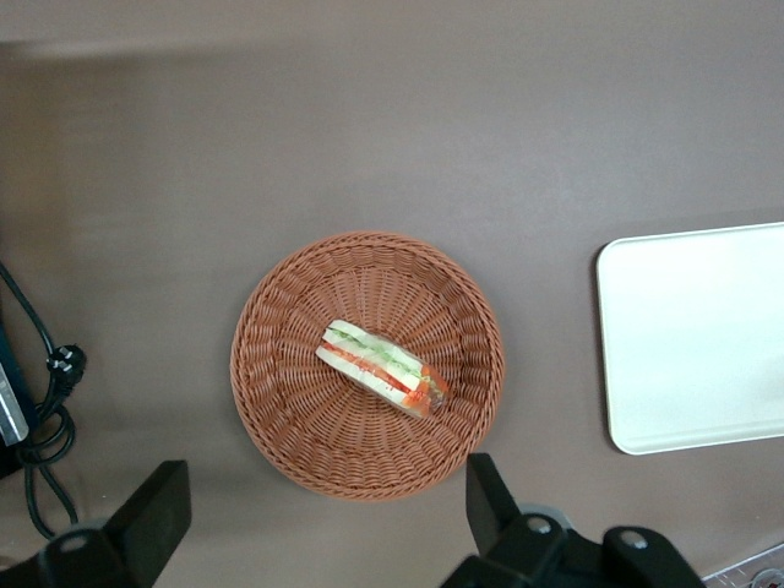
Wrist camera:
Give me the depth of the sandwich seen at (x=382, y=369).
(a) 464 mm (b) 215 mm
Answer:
(a) 464 mm
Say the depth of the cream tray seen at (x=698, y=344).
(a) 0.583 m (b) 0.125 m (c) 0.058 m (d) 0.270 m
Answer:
(a) 0.583 m
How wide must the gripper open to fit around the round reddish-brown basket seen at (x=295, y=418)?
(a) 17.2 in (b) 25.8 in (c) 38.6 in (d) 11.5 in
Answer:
(d) 11.5 in
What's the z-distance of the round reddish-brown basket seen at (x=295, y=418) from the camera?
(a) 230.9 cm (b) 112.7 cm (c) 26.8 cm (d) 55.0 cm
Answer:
(d) 55.0 cm
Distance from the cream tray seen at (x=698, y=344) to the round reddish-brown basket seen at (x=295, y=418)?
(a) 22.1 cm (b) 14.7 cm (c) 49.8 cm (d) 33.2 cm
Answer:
(c) 49.8 cm
